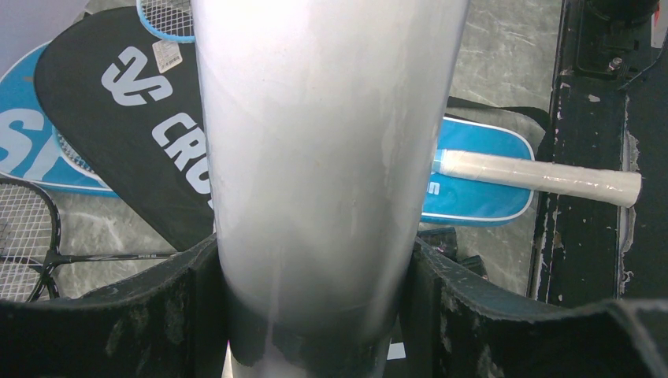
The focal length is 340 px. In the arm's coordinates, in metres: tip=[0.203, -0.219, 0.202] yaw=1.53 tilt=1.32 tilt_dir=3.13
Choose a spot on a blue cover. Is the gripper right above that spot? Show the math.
Blue cover: pixel (465, 202)
Where the gripper would land: (319, 231)
Offset right in the picture ≈ 0.109 m
Offset up in the picture ≈ 0.081 m
Picture right, in the arm's axes = (cos(yaw), sin(yaw)) = (cos(1.53), sin(1.53)) = (0.041, 0.999)
Picture up, in the arm's axes = (-sin(yaw), cos(yaw)) = (-0.999, 0.041)
Move = offset right * picture right + offset up * picture up = 0.109 * (0.041, 0.999) + 0.081 * (-0.999, 0.041) = (-0.076, 0.112) m
Goal = tip + move = (0.203, -0.219) + (-0.076, 0.112) = (0.127, -0.107) m
Distance to move = sqrt((-0.076)^2 + 0.112^2) = 0.135 m
Lined up (within 0.02 m)? 0.135 >= 0.02, so no
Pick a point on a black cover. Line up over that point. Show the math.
Black cover: pixel (107, 127)
Where the gripper would land: (319, 231)
Offset right in the picture ≈ -0.291 m
Offset up in the picture ≈ 0.189 m
Picture right, in the arm's axes = (cos(yaw), sin(yaw)) = (cos(1.53), sin(1.53)) = (0.041, 0.999)
Picture up, in the arm's axes = (-sin(yaw), cos(yaw)) = (-0.999, 0.041)
Move = offset right * picture right + offset up * picture up = -0.291 * (0.041, 0.999) + 0.189 * (-0.999, 0.041) = (-0.201, -0.283) m
Goal = tip + move = (0.203, -0.219) + (-0.201, -0.283) = (0.002, -0.502) m
Distance to move = sqrt((-0.201)^2 + (-0.283)^2) = 0.347 m
Lined up before moving (within 0.02 m)? 0.347 >= 0.02, so no
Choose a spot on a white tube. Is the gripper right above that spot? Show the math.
White tube: pixel (604, 185)
Where the gripper would land: (319, 231)
Offset right in the picture ≈ 0.216 m
Offset up in the picture ≈ 0.078 m
Picture right, in the arm's axes = (cos(yaw), sin(yaw)) = (cos(1.53), sin(1.53)) = (0.041, 0.999)
Picture up, in the arm's axes = (-sin(yaw), cos(yaw)) = (-0.999, 0.041)
Move = offset right * picture right + offset up * picture up = 0.216 * (0.041, 0.999) + 0.078 * (-0.999, 0.041) = (-0.069, 0.219) m
Goal = tip + move = (0.203, -0.219) + (-0.069, 0.219) = (0.134, 0.000) m
Distance to move = sqrt((-0.069)^2 + 0.219^2) = 0.230 m
Lined up (within 0.02 m)? 0.230 >= 0.02, so no
